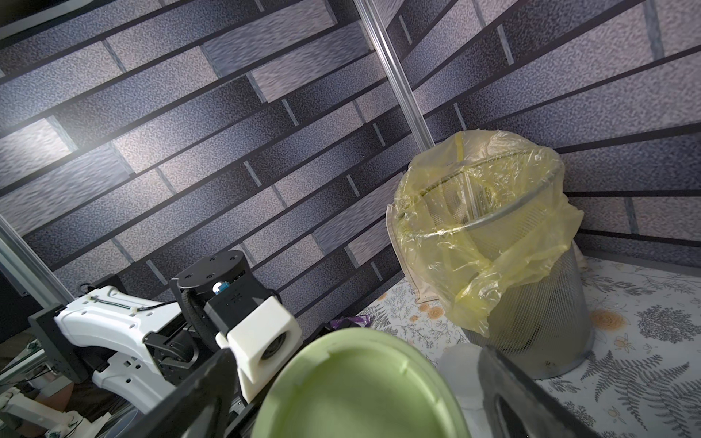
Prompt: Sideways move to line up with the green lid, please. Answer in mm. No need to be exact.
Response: 5 mm to the right

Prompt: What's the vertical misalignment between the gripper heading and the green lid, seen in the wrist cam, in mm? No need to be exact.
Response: 16 mm down

